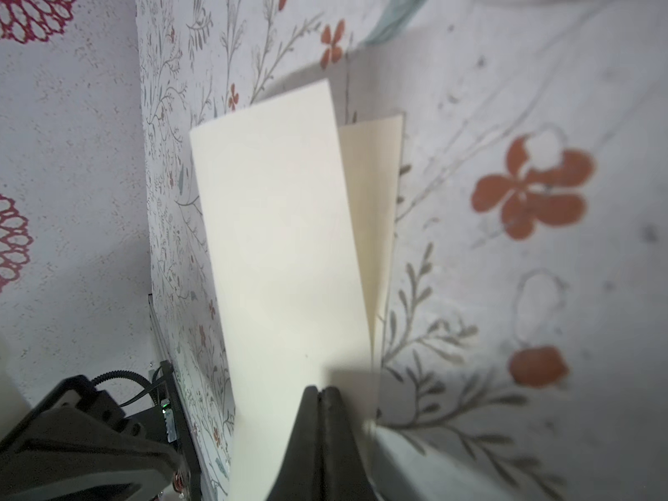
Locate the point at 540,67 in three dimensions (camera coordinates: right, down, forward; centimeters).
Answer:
(3.4, -2.8, 4.6)

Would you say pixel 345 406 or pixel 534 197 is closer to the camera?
pixel 534 197

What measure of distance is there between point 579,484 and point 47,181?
67.5 centimetres

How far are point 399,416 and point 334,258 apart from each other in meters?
0.044

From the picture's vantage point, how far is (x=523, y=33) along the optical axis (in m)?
0.047

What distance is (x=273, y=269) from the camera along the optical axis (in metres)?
0.107

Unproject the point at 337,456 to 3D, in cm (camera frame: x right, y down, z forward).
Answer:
(0.1, 4.5, 6.6)

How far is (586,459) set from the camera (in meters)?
0.047

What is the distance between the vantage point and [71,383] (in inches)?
7.37

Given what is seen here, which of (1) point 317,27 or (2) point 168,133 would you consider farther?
(2) point 168,133

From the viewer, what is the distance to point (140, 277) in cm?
57.5

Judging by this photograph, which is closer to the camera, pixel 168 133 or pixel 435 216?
pixel 435 216

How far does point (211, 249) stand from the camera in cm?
13.8

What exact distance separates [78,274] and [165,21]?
47.4cm

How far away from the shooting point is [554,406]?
0.050 metres

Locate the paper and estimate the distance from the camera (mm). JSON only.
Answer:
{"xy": [281, 238], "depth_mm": 101}

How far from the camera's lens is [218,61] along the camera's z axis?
0.159 meters

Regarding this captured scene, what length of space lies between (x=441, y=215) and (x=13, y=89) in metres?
0.651
